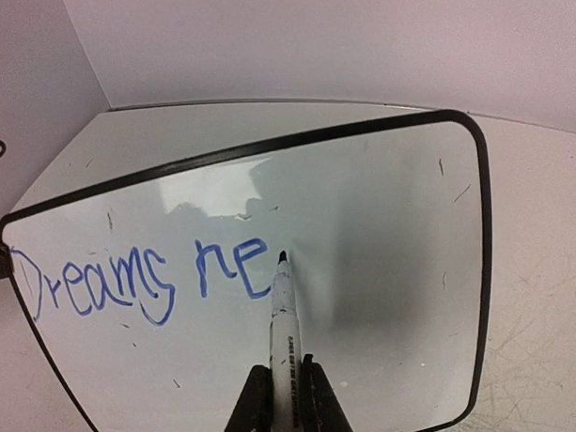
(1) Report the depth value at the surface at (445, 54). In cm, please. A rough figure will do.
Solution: 44
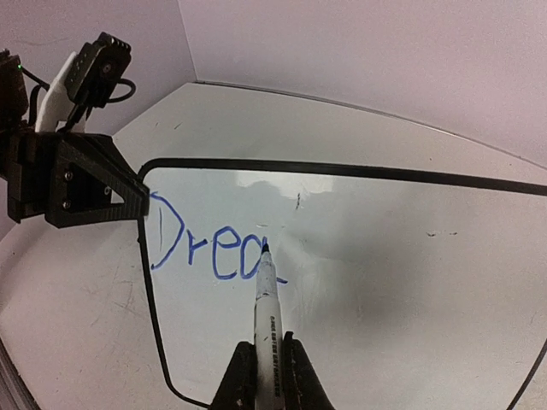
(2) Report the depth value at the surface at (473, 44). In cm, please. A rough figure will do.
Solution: 37
